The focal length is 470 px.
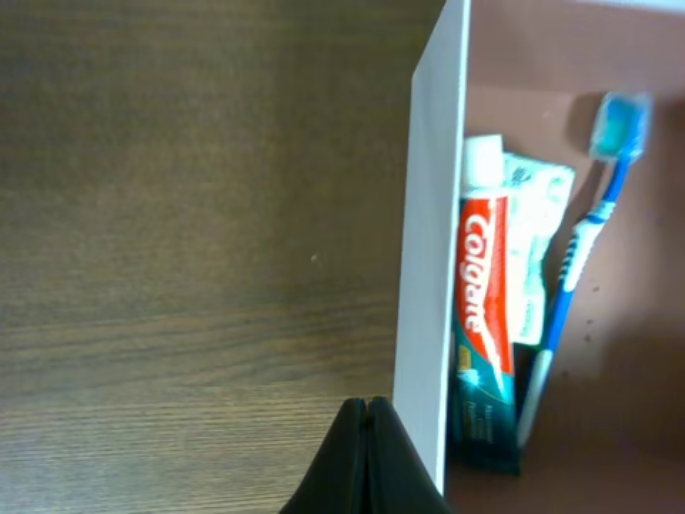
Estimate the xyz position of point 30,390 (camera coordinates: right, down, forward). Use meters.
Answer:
(-0.145, 0.062, 0.224)

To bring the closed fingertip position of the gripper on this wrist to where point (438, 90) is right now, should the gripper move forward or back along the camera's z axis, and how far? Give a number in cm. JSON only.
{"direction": "forward", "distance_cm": 7.8}

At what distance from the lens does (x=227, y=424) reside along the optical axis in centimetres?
22.6

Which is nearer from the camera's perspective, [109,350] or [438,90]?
[438,90]

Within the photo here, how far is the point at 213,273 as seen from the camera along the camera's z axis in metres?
0.23

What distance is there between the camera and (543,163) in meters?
0.21

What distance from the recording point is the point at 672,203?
0.789 ft

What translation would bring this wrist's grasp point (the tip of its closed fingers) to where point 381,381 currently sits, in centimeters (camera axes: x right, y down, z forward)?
(1.4, 2.8, 13.5)

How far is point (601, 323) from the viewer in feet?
0.77

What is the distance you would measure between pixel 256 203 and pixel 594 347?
0.19 metres

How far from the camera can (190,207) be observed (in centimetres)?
23.2

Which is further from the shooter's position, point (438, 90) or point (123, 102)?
point (123, 102)

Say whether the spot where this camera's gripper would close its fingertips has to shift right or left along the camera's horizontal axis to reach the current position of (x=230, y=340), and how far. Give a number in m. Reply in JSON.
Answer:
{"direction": "left", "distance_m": 0.059}

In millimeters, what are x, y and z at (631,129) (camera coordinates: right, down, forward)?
(150, -67, 231)

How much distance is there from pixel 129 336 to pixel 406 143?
16.6 cm

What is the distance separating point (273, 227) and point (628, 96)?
7.73 inches

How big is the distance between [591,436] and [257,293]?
0.611ft

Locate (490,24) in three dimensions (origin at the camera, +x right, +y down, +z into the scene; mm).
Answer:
(58, -91, 177)

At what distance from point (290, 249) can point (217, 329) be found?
52 millimetres

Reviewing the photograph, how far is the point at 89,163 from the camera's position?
0.761 feet

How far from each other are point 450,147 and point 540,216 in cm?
7.8

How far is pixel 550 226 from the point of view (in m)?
0.21

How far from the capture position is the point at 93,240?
229 millimetres

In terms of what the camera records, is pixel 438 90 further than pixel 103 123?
No

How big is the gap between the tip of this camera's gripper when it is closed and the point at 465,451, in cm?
13.4
